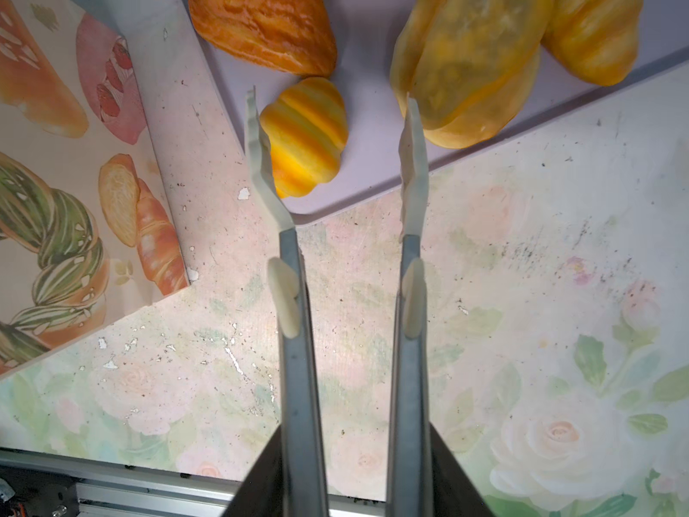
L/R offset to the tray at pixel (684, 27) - 9.8 inches to the right
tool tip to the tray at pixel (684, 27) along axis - 8.1 inches
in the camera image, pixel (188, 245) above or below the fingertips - above
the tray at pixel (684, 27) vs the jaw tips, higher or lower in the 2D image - higher
